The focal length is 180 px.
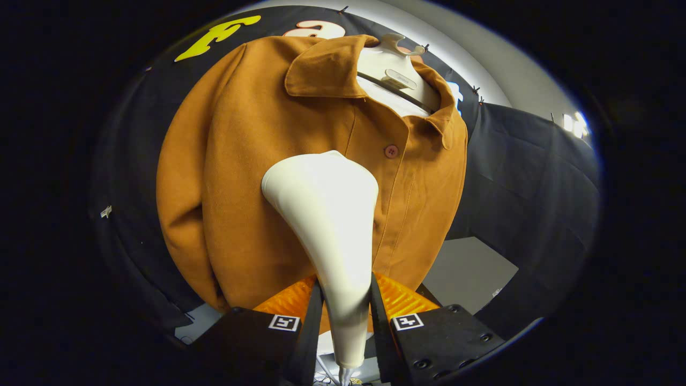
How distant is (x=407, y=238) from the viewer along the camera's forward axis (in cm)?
23.6

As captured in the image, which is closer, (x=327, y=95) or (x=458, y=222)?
(x=327, y=95)

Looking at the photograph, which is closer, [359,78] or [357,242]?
[357,242]

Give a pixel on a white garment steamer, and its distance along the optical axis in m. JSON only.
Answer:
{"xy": [329, 214], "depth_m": 0.114}

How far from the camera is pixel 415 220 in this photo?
0.755 feet

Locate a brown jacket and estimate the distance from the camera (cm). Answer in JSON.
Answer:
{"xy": [241, 177], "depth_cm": 12.8}

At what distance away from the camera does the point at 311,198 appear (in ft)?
0.373

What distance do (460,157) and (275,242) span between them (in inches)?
11.80

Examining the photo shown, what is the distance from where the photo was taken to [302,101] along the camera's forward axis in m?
0.132

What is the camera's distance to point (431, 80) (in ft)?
0.575

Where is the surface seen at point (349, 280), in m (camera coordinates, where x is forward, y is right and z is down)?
(0.108, 0.002, 0.062)

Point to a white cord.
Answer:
[343, 375]

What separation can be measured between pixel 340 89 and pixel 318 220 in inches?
5.17

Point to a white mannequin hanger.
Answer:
(388, 69)

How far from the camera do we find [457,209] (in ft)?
3.350

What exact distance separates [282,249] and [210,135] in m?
0.143

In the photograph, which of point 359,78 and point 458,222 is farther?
point 458,222

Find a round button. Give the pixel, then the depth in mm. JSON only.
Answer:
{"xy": [392, 151], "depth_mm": 172}

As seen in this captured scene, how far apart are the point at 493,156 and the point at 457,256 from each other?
0.940 m

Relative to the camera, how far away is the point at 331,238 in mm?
112

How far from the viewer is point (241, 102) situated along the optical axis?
0.353 feet

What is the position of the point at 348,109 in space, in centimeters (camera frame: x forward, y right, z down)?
(14.4, 0.1, -9.8)
